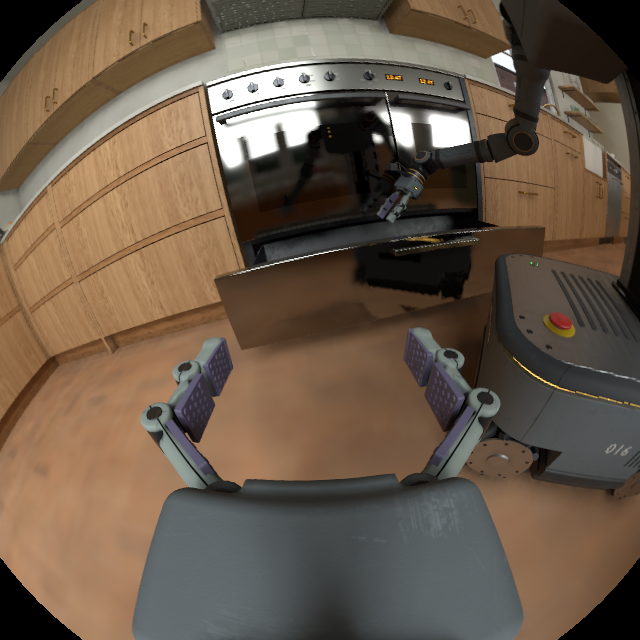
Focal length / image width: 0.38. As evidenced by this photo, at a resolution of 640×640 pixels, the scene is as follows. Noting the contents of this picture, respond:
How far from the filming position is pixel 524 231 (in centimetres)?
48.2

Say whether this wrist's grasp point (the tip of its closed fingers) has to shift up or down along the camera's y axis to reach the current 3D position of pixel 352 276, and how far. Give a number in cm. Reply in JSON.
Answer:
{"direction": "up", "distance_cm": 10.8}

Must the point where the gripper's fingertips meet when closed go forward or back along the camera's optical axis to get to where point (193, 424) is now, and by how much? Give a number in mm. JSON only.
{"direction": "back", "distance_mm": 52}

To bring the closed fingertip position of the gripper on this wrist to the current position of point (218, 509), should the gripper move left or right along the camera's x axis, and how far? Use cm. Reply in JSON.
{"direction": "left", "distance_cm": 2.0}

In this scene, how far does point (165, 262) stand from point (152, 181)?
30.1cm

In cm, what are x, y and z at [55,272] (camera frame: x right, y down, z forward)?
(-124.2, -22.3, 61.2)

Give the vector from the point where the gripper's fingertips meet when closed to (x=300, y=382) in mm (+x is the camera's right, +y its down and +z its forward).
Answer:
(-45, 131, 417)

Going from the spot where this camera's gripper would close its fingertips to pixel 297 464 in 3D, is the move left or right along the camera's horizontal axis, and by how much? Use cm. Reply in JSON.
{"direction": "left", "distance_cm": 3.8}

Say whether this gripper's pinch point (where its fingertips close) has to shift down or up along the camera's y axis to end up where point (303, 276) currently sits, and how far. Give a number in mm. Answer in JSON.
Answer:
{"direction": "up", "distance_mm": 105}

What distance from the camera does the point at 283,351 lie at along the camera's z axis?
0.676 meters

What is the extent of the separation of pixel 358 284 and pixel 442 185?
62.7 centimetres

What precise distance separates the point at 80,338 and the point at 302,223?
124.4 centimetres

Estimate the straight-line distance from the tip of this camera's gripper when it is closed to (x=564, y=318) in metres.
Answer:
0.290

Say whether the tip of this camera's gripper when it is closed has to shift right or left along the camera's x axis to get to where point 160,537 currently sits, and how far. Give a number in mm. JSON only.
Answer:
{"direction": "left", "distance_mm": 31}

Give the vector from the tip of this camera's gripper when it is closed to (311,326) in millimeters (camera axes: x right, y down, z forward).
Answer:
(-17, -2, 398)

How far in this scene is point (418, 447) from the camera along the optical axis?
0.353 meters

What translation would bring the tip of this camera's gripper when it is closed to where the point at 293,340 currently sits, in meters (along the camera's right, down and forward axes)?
(-0.078, 0.045, 0.576)

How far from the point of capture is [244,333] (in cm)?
52.2

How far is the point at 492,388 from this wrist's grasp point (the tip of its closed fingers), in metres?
0.243

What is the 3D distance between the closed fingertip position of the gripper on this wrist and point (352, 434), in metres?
0.339
